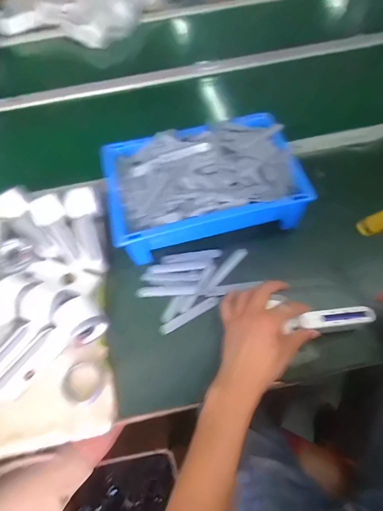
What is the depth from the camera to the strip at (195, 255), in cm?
53.4
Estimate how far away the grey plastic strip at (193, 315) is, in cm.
48.5
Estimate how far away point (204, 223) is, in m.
0.495
